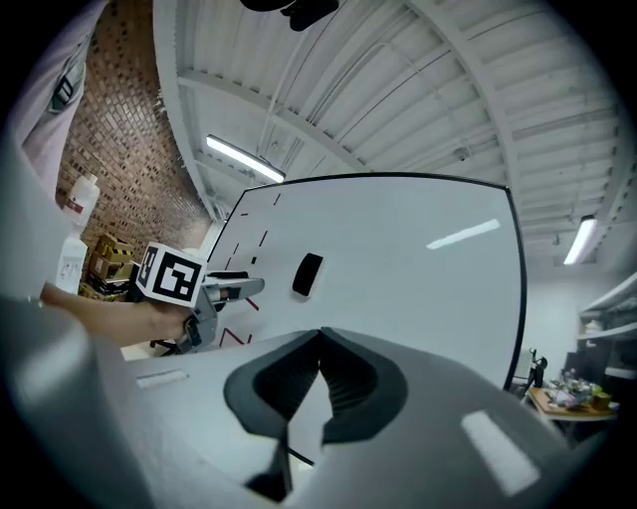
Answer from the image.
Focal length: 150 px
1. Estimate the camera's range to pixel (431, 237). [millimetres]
Roughly 313mm.
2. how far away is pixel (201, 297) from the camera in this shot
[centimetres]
Roughly 17.7cm.
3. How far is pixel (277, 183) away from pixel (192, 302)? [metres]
Roughly 0.692m.
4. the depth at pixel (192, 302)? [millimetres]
Roughly 155mm.
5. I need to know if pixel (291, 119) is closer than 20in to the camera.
No.
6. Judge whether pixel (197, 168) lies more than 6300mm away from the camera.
No.
